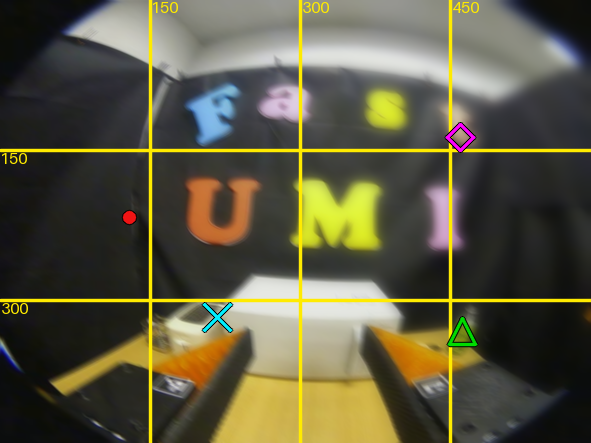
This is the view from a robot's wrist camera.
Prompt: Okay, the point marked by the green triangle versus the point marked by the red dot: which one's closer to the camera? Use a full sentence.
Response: When the point marked by the green triangle and the point marked by the red dot are compared by distance to the camera, the closer is the point marked by the green triangle.

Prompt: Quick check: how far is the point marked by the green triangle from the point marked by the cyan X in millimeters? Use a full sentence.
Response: Measured in 3D, the distance from the point marked by the green triangle to the point marked by the cyan X is 693 mm.

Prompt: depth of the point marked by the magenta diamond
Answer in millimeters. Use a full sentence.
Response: The photo places the point marked by the magenta diamond at a depth of 801 mm.

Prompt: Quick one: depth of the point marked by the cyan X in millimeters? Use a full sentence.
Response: The photo places the point marked by the cyan X at a depth of 533 mm.

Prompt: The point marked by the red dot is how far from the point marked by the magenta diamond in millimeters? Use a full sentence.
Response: A string stretched from the point marked by the magenta diamond to the point marked by the red dot would measure 1524 mm.

